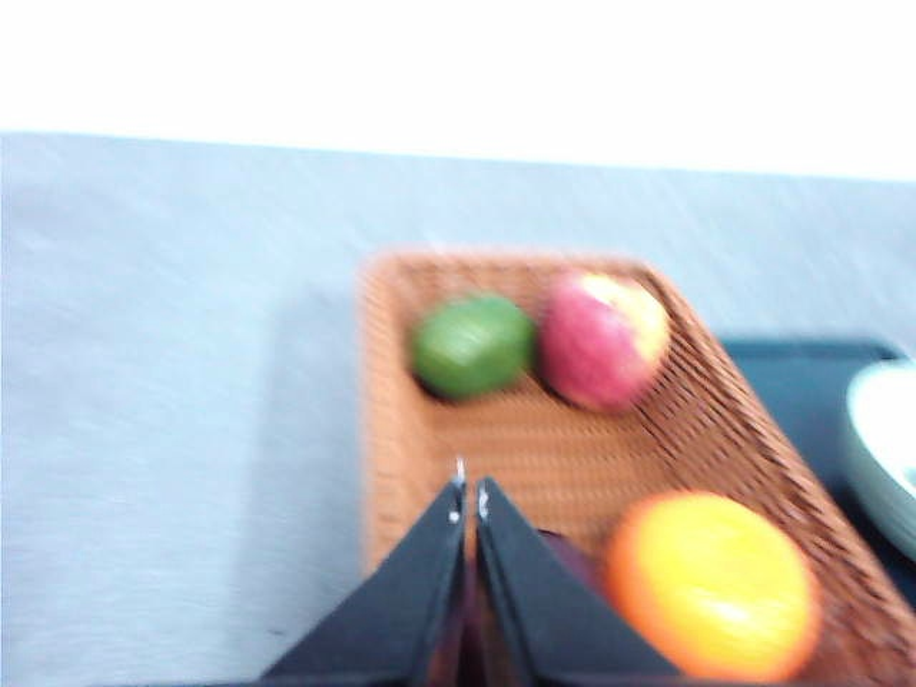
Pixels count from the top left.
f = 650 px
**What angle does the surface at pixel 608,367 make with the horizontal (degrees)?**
79

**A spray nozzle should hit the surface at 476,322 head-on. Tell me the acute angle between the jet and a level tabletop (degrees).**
70

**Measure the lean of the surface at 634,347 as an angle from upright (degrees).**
29

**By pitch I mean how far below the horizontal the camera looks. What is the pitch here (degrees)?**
38

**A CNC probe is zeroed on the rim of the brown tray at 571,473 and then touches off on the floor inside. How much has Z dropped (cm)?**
5

